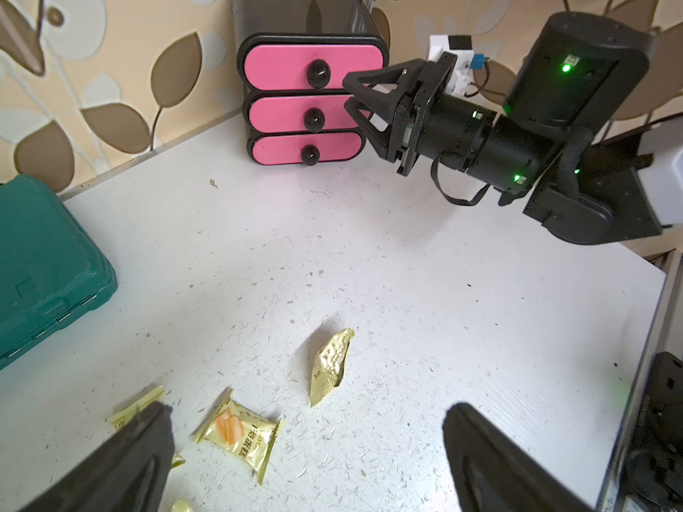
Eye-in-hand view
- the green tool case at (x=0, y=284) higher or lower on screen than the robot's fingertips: higher
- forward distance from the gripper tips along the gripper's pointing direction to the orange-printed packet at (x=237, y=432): 11 centimetres
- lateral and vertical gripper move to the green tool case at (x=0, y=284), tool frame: 32 centimetres left and 7 centimetres down
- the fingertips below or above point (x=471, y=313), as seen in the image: below
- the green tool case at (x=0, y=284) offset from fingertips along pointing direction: 19 centimetres
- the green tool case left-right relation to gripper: left
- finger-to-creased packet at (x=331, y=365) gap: 22 centimetres
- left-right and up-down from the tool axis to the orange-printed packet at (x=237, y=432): 7 centimetres left and 19 centimetres down
